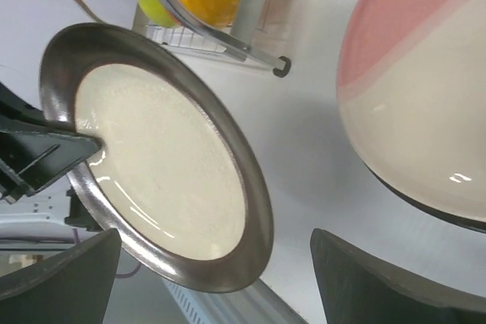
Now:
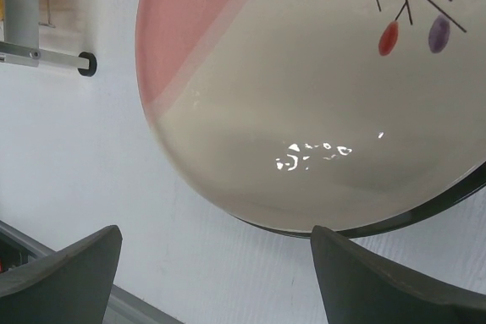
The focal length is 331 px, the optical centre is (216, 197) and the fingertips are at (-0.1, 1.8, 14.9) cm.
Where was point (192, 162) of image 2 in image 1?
[374, 143]
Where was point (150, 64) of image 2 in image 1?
[353, 53]
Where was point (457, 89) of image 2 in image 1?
out of view
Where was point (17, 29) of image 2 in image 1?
[240, 28]
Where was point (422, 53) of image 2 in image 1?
out of view
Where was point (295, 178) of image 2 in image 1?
out of view
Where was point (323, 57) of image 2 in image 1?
out of view
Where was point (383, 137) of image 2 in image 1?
out of view
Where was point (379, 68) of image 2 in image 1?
out of view
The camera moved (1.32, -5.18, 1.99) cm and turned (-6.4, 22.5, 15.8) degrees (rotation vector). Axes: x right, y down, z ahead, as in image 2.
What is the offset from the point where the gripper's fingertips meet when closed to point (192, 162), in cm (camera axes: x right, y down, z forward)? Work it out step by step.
Same point in image 1: (374, 143)
Lens distortion: small
Without the rotation = (374, 143) rotated by (6.4, -22.5, -15.8) degrees = (213, 89)
Parallax in y = 89 - 162 = -73 px
Pixels from centre = 89 - 197 = -108 px
Depth = (focal length × move down - pixels from centre × move ahead) / parallax = (331 × (-5.18) - (-108) × 1.99) / (-73) = (-1714.58 - (-214.92)) / (-73) = -1499.66 / (-73) = 20.5 cm
Right of the camera = (x - centre x) × depth / focal length = (192 - 216) × 20.5 / 331 = -1.5 cm
Down from the camera = (y - centre y) × depth / focal length = (162 - 197) × 20.5 / 331 = -2.2 cm
Offset = (right, down, depth) - fingertips = (-1.5, -2.2, 20.5) - (-0.1, 1.8, 14.9) = (-1.4, -4.0, 5.6) cm
Would the fingertips close on that exact spot? no
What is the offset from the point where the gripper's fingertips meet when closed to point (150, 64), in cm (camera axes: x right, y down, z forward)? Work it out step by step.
Same point in image 1: (353, 53)
Lens distortion: small
Without the rotation = (353, 53) rotated by (6.4, -22.5, -15.8) degrees = (173, 2)
Parallax in y = 2 - 64 = -62 px
Pixels from centre = 2 - 197 = -195 px
Depth = (focal length × move down - pixels from centre × move ahead) / parallax = (331 × (-5.18) - (-195) × 1.99) / (-62) = (-1714.58 - (-388.05)) / (-62) = -1326.53 / (-62) = 21.4 cm
Right of the camera = (x - centre x) × depth / focal length = (150 - 216) × 21.4 / 331 = -4.3 cm
Down from the camera = (y - centre y) × depth / focal length = (64 - 197) × 21.4 / 331 = -8.6 cm
Offset = (right, down, depth) - fingertips = (-4.3, -8.6, 21.4) - (-0.1, 1.8, 14.9) = (-4.2, -10.4, 6.5) cm
Would the fingertips close on that exact spot? no
